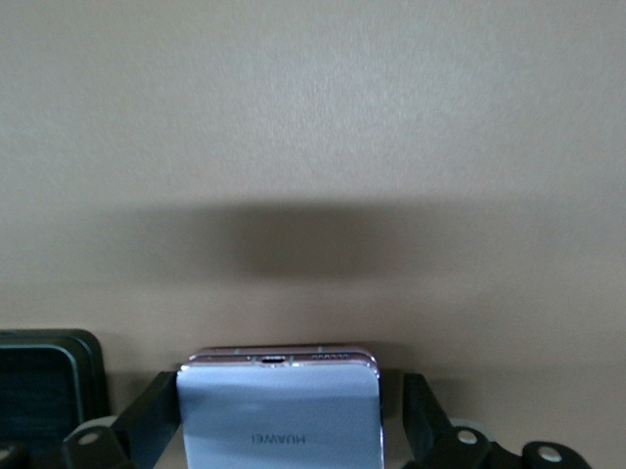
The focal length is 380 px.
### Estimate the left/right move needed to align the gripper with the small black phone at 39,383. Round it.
0.09 m left

